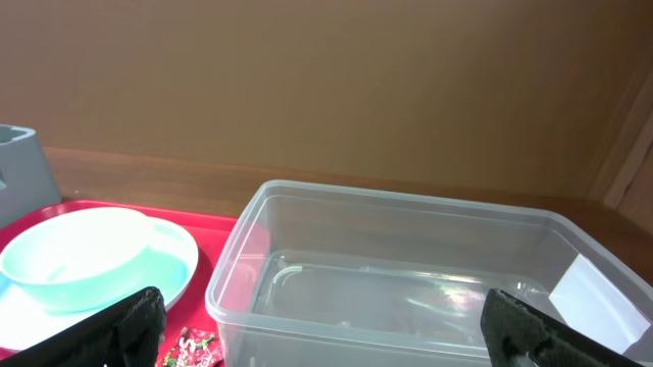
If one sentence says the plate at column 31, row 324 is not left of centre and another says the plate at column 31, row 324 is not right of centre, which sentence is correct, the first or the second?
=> The second
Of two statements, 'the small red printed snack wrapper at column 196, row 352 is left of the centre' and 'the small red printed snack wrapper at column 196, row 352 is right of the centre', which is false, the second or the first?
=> The second
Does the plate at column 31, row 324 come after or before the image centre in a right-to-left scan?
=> After
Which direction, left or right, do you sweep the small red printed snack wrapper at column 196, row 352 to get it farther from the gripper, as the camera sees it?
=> Left
